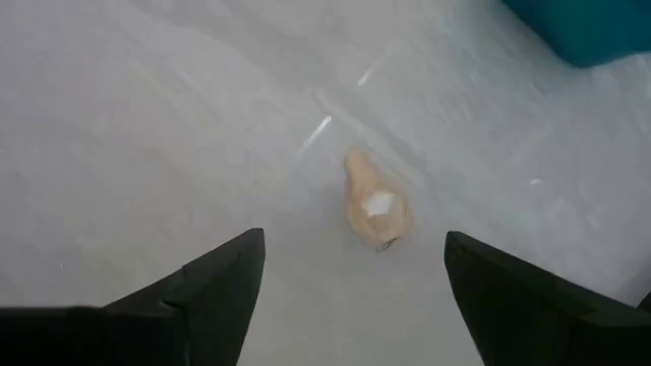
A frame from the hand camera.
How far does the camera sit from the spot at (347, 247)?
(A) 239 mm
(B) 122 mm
(A)
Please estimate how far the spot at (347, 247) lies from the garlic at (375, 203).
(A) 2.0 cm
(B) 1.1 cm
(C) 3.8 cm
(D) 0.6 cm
(C)
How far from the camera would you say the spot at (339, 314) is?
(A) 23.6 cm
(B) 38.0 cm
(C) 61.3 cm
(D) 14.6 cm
(A)
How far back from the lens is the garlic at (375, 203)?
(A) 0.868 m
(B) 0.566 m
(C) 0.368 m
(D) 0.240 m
(D)
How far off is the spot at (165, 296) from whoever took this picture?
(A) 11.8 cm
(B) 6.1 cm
(B)
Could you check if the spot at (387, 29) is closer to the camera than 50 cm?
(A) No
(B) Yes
(B)
